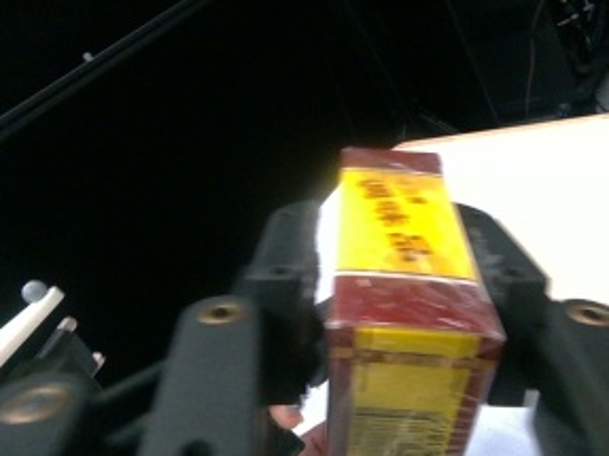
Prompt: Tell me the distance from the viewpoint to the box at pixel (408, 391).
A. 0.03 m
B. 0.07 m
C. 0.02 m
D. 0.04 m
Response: B. 0.07 m

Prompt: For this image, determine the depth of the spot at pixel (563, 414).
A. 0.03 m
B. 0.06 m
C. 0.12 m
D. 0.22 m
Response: B. 0.06 m

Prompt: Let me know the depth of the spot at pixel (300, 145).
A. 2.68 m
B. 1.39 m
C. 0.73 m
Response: B. 1.39 m

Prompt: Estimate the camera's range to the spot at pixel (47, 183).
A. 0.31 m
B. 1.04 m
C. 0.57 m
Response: B. 1.04 m

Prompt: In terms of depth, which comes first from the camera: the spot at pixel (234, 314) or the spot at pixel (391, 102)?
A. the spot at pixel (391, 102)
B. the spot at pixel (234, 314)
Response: B. the spot at pixel (234, 314)

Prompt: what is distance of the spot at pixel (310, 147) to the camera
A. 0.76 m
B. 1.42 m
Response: B. 1.42 m

